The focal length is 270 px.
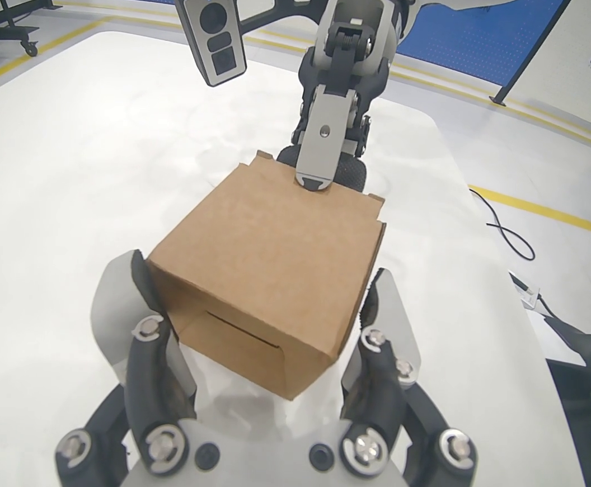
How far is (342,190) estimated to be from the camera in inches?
6.17

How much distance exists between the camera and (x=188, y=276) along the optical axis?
9.4 cm

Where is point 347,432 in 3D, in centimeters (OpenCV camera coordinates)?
(1.3, 4.4, 6.0)

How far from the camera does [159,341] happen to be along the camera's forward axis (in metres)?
0.077

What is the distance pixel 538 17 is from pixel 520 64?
0.390m

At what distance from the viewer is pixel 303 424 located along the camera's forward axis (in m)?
0.140

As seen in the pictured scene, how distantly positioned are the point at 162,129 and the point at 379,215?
249 millimetres

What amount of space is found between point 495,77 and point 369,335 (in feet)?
11.844

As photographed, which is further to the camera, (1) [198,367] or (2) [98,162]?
(2) [98,162]

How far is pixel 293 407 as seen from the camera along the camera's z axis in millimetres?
144

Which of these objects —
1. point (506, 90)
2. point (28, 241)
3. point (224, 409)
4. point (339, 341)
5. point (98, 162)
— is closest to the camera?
point (339, 341)

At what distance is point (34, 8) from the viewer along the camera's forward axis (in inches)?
85.63

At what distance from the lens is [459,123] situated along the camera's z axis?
2242mm

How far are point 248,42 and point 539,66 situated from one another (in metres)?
2.695

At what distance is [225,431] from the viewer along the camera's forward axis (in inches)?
5.02

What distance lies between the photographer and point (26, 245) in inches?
6.40

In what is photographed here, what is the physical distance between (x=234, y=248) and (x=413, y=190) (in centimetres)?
28.1

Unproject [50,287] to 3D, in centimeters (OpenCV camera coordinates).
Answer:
(-15.6, 2.7, 15.0)

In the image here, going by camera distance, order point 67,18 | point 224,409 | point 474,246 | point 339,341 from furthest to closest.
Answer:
point 67,18
point 474,246
point 224,409
point 339,341

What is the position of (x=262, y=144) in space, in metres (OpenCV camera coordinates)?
(-0.038, -0.112, 0.313)

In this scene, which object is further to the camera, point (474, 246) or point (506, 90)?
point (506, 90)

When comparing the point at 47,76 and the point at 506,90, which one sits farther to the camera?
the point at 506,90

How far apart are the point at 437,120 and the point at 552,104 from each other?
1723 millimetres
